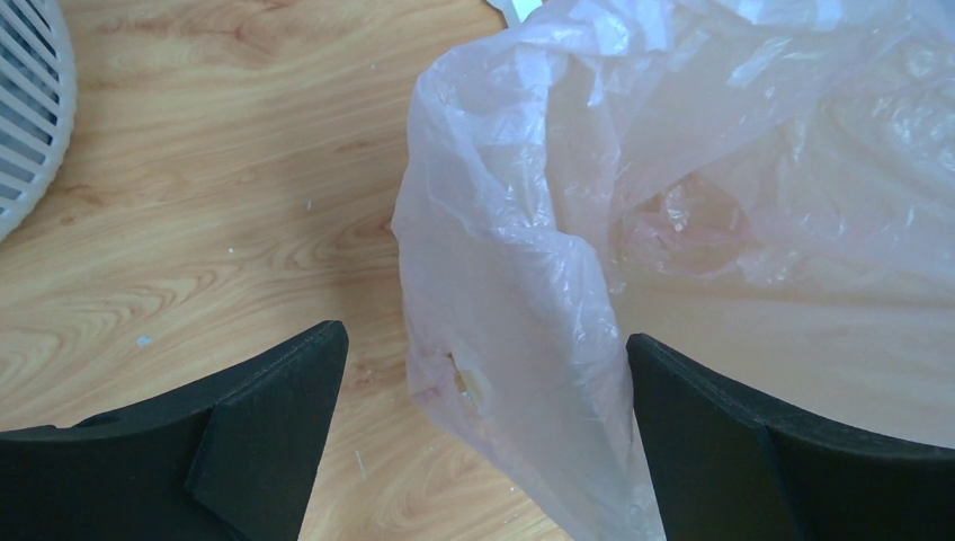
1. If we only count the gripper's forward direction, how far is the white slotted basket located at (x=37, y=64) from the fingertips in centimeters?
I'd say 16.7 centimetres.
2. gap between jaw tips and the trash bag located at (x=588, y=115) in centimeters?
It's 8.4 centimetres.
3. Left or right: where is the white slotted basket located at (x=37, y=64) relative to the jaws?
Should be left.
